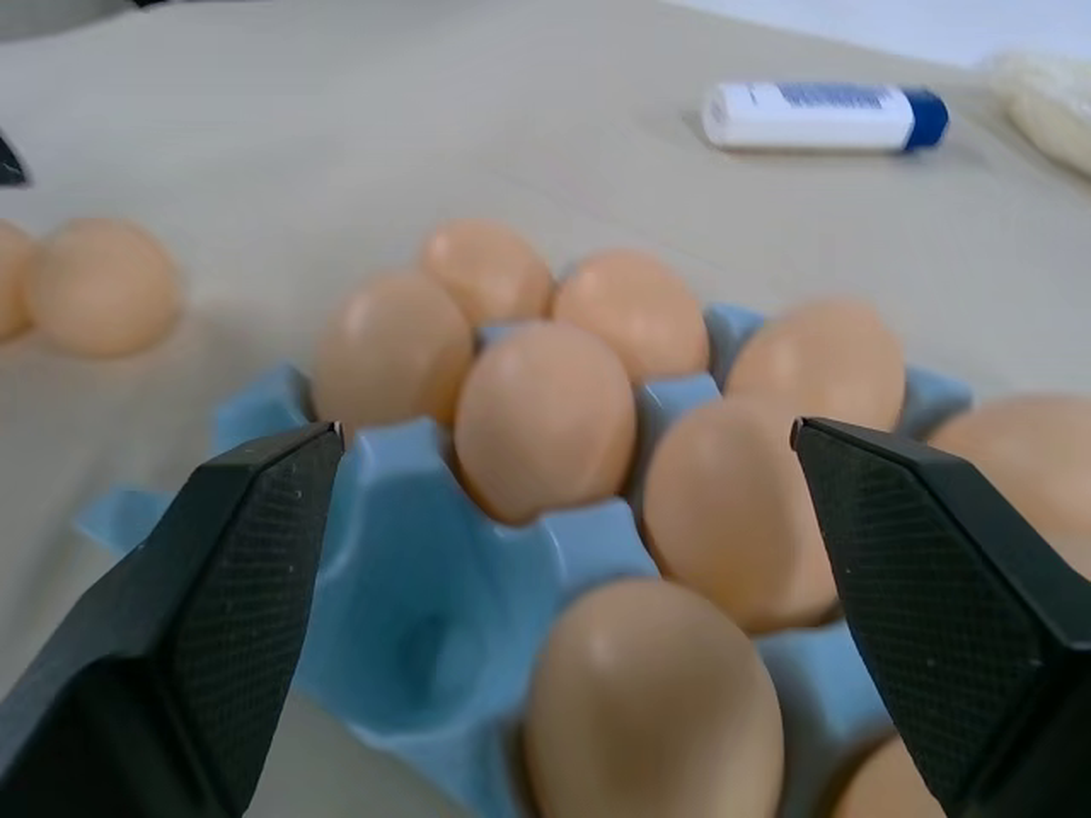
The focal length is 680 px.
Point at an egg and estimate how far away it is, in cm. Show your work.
Position in the image: (653, 711)
Edges: (529, 698), (776, 698)
Size in the image = 776 − 529 = 247 px
Real size ≈ 3.9 cm
Depth = focal length × real size / size in the image = 680 × 3.9 / 247 = 10.7 cm
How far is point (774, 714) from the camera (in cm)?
10.6
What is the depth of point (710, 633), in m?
0.105
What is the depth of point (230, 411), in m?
0.161
